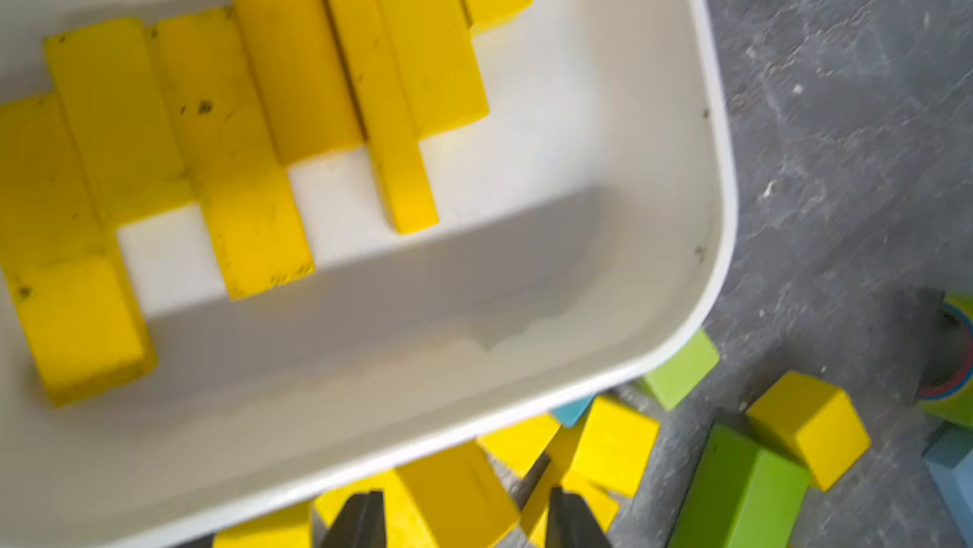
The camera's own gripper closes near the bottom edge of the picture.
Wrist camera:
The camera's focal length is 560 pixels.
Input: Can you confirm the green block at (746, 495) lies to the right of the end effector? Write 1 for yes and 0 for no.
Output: 1
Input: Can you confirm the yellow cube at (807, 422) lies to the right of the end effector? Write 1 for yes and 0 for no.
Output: 1
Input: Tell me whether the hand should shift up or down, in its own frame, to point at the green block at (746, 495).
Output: down
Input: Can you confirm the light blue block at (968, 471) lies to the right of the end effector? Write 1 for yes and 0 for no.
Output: 1
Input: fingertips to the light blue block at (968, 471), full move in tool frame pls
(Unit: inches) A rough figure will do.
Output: right 10 inches, then down 6 inches, then forward 5 inches
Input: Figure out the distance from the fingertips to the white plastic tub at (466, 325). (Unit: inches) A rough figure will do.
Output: roughly 5 inches
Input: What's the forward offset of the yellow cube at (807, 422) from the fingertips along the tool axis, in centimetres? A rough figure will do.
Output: roughly 11 centimetres
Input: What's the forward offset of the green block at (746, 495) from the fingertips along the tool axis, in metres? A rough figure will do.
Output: roughly 0.09 metres
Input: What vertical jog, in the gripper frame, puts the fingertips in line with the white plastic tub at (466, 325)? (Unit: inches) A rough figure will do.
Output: down 2 inches
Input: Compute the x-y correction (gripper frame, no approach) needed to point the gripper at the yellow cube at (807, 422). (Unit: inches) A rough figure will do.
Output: right 6 inches, then down 4 inches
